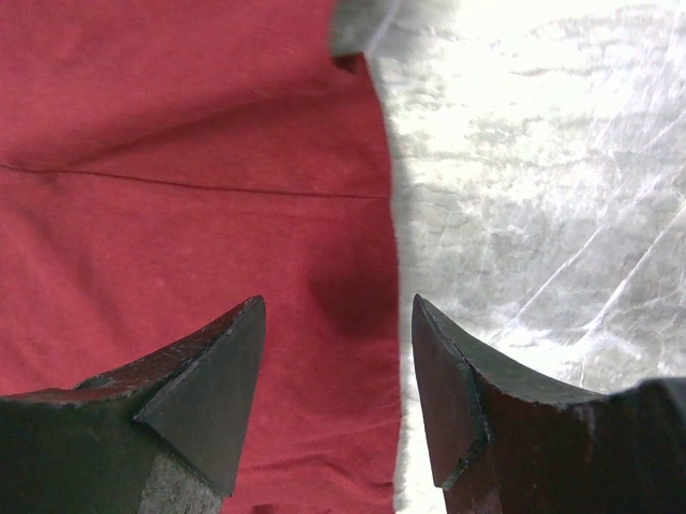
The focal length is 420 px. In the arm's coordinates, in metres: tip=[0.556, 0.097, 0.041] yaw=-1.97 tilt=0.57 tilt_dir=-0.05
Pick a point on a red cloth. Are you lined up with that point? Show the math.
Red cloth: at (194, 160)
Spot straight below the gripper: (349, 285)
Offset right in the picture ≈ -0.061 m
Offset up in the picture ≈ 0.048 m
Picture right, in the arm's axes = (cos(yaw), sin(yaw)) = (cos(-1.97), sin(-1.97)) = (-0.389, -0.921)
Picture up, in the arm's axes = (-sin(yaw), cos(yaw)) = (0.921, -0.389)
Move = offset right · picture right + offset up · picture up = -0.061 · (-0.389, -0.921) + 0.048 · (0.921, -0.389) = (0.068, 0.038) m
Target = tip + move = (0.556, 0.097) + (0.068, 0.038) = (0.624, 0.135) m
Distance to move = √(0.068² + 0.038²) = 0.078 m
Lined up (within 0.02 m)? 0.078 ≥ 0.02, so no
